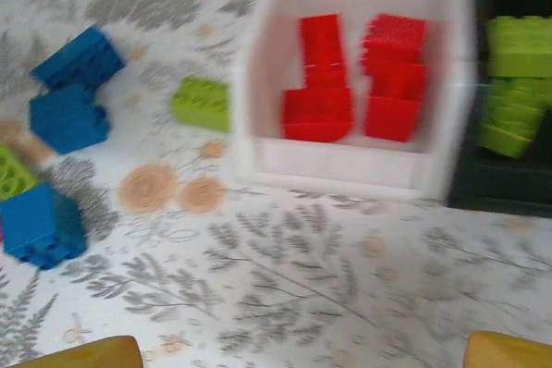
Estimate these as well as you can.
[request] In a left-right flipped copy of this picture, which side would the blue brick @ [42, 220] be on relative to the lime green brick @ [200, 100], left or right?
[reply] Right.
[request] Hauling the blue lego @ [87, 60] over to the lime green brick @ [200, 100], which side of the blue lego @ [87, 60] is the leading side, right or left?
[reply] Right.
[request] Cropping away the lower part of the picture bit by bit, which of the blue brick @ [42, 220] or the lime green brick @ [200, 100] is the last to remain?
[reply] The lime green brick.
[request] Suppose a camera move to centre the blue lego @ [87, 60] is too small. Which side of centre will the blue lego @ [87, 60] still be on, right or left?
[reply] Left.
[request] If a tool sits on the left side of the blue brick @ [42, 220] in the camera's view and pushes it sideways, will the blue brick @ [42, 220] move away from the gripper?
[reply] No.
